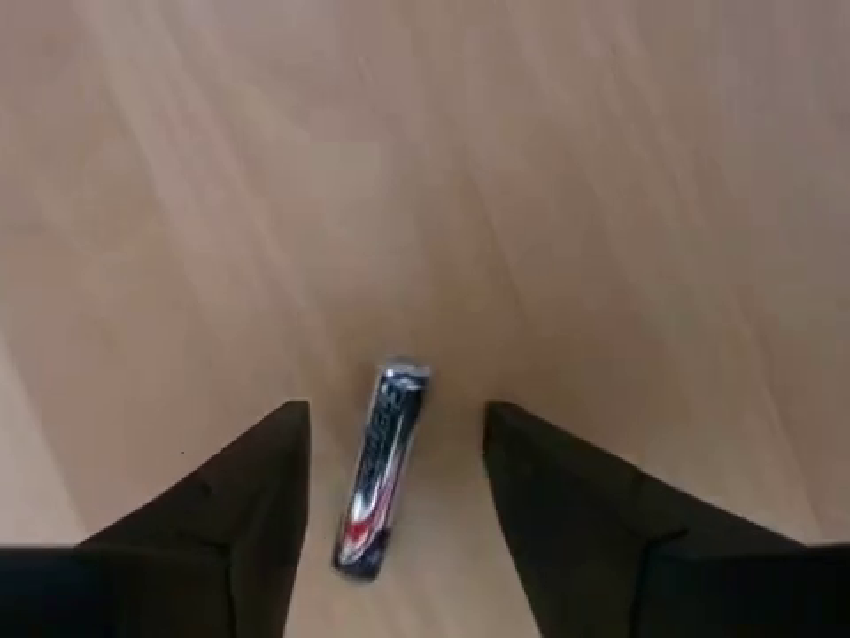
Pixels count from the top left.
End to end, the battery at pixel (376, 465) spans about 4 centimetres.
The battery at pixel (376, 465) sits 11 centimetres from the camera.
